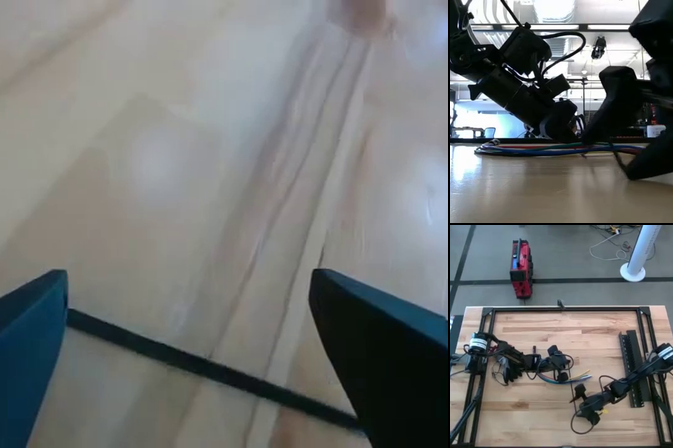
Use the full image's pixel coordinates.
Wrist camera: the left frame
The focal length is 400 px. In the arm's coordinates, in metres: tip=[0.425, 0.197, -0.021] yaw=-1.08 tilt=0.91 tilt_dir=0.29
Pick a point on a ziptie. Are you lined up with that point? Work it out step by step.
Ziptie: pixel (203, 365)
Going straight down, the gripper lands at: (191, 309)
Gap right in the picture ≈ 0.004 m
Gap up in the picture ≈ -0.017 m
Picture right, in the arm's axes = (cos(yaw), sin(yaw)) = (cos(-1.08), sin(-1.08)) = (0.471, -0.882)
Picture up, in the arm's axes = (-sin(yaw), cos(yaw)) = (0.882, 0.471)
Move = gap right × picture right + gap up × picture up = 0.004 × (0.471, -0.882) + (-0.017) × (0.882, 0.471) = (-0.013, -0.012) m
Goal = tip + move = (0.425, 0.197) + (-0.013, -0.012) = (0.412, 0.185) m
Distance to move = √((-0.013)² + (-0.012)²) = 0.018 m
Lined up (within 0.02 m)? 0.018 < 0.02, so yes
